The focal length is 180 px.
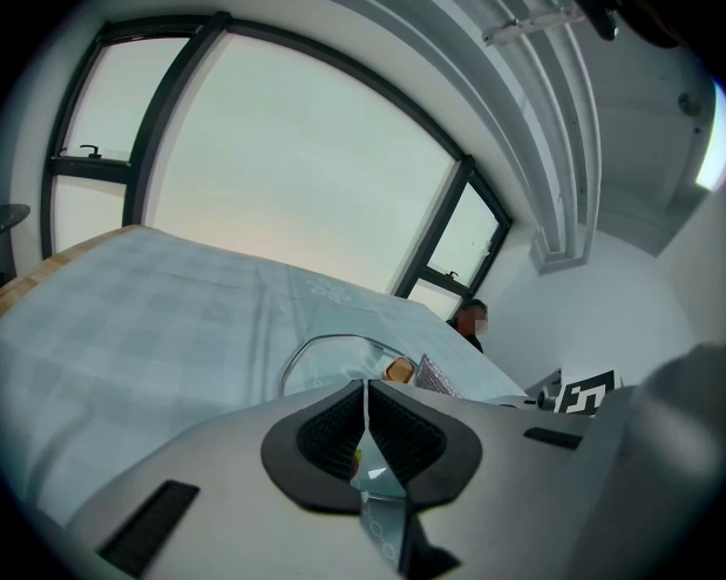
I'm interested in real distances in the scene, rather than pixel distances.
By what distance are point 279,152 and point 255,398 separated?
3.170 ft

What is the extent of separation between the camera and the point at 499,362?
1.309 metres

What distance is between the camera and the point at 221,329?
239 mm

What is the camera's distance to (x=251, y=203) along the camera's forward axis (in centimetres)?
73.5

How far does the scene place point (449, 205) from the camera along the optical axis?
1040 mm

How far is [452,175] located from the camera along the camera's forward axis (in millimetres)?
1009

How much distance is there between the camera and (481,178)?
1.041m

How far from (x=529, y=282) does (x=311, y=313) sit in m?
1.799

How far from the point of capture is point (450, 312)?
5.571ft

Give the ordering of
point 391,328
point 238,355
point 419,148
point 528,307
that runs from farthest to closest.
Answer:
point 528,307
point 419,148
point 391,328
point 238,355

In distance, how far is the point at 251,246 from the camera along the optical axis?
0.827 m

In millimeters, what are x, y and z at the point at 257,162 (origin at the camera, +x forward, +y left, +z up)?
(658, 497, 601)

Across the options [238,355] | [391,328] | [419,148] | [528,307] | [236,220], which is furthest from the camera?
[528,307]

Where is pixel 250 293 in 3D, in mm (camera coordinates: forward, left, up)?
(365, 255, -8)

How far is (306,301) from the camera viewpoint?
1.477ft

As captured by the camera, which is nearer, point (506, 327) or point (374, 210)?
point (374, 210)

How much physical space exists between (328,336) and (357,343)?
65 millimetres

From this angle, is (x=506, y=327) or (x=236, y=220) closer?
(x=236, y=220)

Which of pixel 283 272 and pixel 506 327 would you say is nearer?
pixel 283 272

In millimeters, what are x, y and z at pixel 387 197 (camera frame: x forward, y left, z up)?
(969, -143, 547)

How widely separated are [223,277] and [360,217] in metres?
0.786

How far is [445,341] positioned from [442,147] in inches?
46.95

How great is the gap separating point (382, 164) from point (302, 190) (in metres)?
0.468
